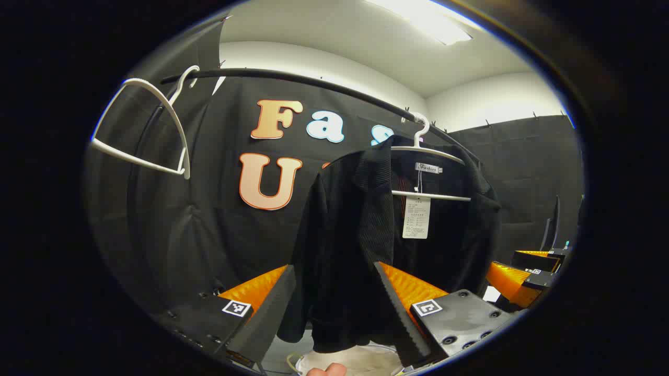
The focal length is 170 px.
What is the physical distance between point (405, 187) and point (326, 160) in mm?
633

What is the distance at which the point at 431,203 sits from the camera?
11.26 inches

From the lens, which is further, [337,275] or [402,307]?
[337,275]

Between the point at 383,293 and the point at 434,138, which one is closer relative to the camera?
the point at 383,293

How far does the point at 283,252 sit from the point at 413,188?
746mm

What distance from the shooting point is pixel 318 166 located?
33.95 inches

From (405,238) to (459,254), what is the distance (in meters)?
0.145

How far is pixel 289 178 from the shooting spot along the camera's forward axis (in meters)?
0.806

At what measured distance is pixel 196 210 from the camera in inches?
24.92

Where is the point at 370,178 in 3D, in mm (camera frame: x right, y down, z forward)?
(65, -24, 278)

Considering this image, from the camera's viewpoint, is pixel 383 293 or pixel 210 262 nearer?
pixel 383 293

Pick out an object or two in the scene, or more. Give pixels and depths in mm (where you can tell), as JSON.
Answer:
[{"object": "empty white hanger", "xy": [151, 125]}, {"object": "black ribbed jacket", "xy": [355, 235], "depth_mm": 275}, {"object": "black rail", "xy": [292, 77], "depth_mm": 187}, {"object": "white hamper", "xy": [366, 360]}]

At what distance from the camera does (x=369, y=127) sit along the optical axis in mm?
957

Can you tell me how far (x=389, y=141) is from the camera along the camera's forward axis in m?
0.296

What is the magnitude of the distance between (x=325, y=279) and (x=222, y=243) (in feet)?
2.345

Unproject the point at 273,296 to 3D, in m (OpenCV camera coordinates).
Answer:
(-0.041, 0.082, 0.088)

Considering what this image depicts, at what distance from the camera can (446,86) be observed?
4.272 feet

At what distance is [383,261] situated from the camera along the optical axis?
23.7 cm
